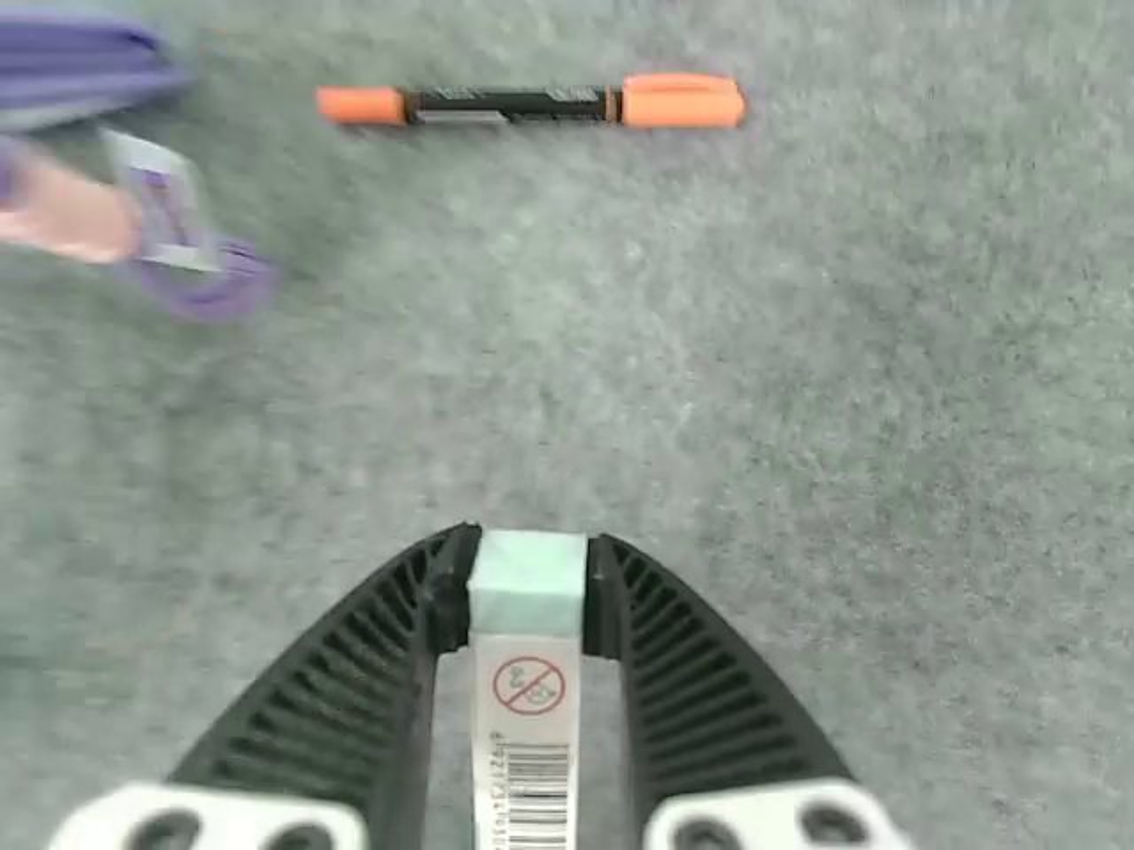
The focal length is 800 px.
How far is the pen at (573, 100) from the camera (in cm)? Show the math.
Actual size ≈ 14.1 cm
Edges: (318, 100), (743, 100)
Apparent size = 743 − 318 = 425 px
Distance from the camera = focal length × actual size ÷ apparent size = 800 × 14.1 ÷ 425 = 26.5 cm
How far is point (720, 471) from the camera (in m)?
0.283
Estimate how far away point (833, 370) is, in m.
0.286
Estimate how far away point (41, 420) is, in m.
0.264
